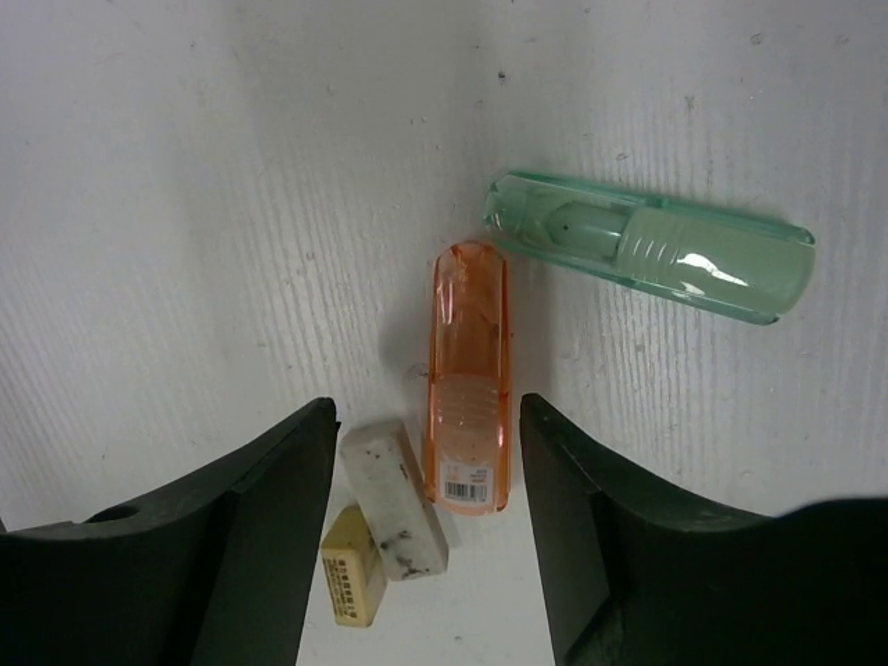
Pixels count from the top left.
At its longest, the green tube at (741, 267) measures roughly 84mm.
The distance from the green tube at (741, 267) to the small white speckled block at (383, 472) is 118mm.
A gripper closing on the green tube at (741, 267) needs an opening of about 24mm.
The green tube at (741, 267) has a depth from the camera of 139mm.
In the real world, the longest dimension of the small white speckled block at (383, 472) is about 54mm.
